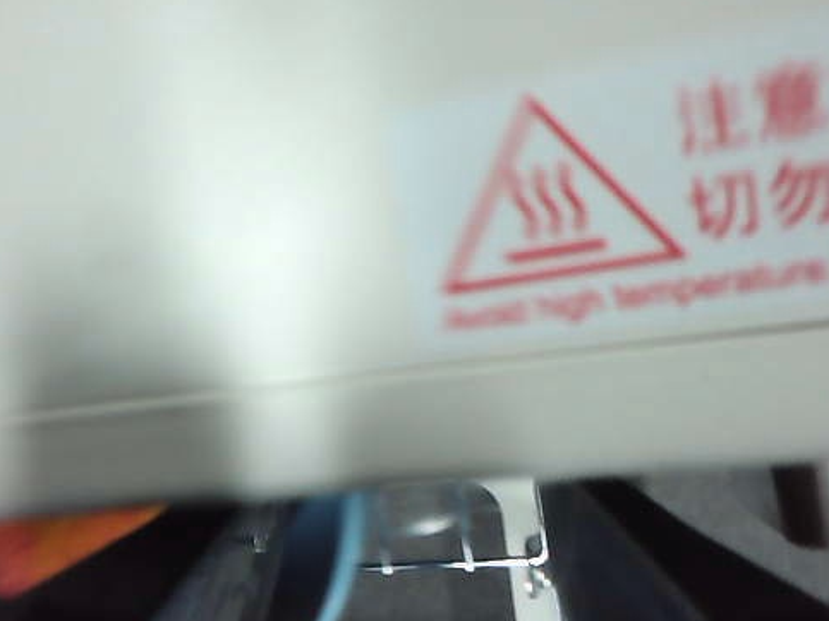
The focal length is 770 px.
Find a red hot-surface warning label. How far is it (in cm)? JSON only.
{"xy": [682, 186], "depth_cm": 6.9}
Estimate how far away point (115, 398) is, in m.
0.085
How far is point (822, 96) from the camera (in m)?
0.066
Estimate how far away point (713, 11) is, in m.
0.067
